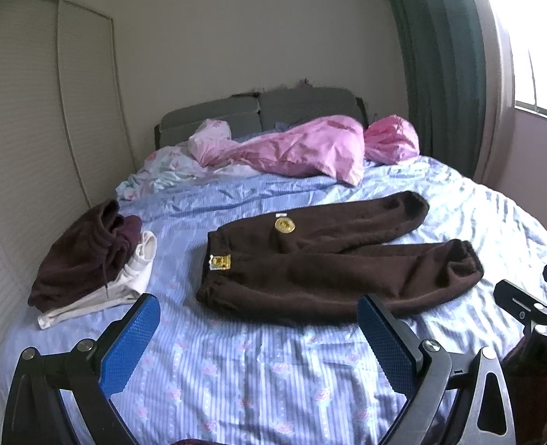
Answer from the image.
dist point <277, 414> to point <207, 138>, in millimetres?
Straight line: 1240 mm.
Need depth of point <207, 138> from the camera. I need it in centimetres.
Close to 119 cm.
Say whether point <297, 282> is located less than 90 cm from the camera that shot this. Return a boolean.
true
